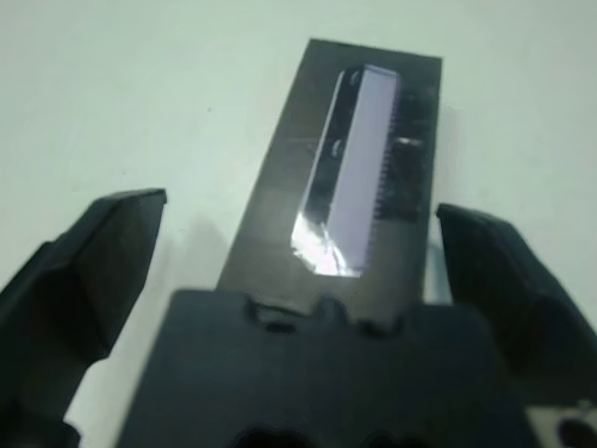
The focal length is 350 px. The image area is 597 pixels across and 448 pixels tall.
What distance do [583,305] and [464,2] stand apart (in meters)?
0.17

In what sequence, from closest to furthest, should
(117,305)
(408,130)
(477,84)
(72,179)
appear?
(117,305)
(408,130)
(72,179)
(477,84)

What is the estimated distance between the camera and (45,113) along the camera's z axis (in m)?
0.16

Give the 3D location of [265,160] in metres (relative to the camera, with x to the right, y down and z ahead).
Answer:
(-0.010, -0.020, 0.110)

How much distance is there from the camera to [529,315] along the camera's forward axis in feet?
0.23

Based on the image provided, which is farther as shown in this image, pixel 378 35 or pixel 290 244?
pixel 378 35

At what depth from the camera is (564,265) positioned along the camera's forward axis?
120 millimetres

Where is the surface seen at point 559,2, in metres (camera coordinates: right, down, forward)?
(0.150, -0.127, 0.201)

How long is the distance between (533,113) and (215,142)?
0.14 m

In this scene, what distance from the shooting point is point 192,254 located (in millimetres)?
123

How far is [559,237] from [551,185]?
0.02 m

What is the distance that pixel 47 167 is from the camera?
142 millimetres

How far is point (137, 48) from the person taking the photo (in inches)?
7.05

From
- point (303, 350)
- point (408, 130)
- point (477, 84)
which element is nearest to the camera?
point (303, 350)

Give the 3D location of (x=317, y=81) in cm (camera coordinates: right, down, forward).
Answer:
(0.7, -5.1, 12.8)

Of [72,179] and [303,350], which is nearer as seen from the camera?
[303,350]

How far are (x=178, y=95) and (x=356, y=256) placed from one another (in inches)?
4.67

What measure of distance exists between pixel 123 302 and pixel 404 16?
196 mm

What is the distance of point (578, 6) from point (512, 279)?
217 millimetres

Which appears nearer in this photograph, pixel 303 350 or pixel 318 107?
pixel 303 350

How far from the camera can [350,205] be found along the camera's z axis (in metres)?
0.10

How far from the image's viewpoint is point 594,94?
16.2 centimetres

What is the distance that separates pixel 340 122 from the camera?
117mm
